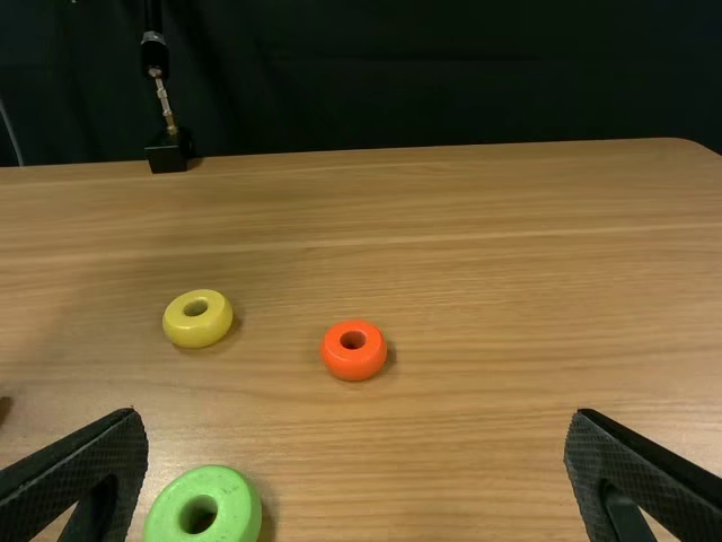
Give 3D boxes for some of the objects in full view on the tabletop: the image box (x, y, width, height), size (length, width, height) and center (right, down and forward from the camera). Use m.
1. orange ring: [322, 320, 65, 61]; [0.040, 0.036, 0.022]; [-0.004, 0.055, 0.289] m

